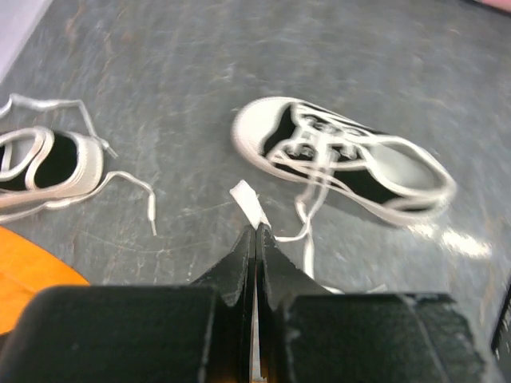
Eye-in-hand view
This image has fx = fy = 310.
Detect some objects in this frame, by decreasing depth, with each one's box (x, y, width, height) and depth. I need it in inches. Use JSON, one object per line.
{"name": "orange object", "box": [0, 227, 89, 107], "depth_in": 14.5}
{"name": "black and white sneaker", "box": [232, 97, 224, 129], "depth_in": 13.3}
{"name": "black and white sneaker", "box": [0, 94, 156, 141], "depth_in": 13.3}

